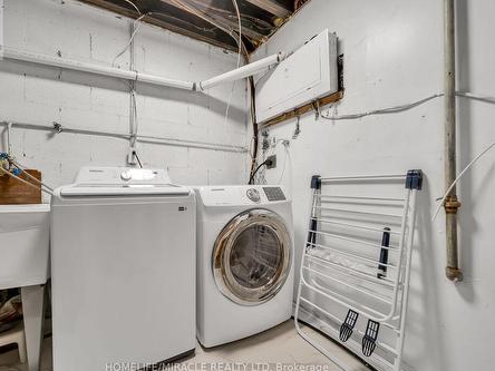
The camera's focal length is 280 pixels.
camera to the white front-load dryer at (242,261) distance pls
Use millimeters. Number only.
1713
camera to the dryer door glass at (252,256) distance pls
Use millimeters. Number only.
1765
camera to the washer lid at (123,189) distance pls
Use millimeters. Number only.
1286
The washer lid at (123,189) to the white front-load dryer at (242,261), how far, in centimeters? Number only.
84.8
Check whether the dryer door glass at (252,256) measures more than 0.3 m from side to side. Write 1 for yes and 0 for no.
1
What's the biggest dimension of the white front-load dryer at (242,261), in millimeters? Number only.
885
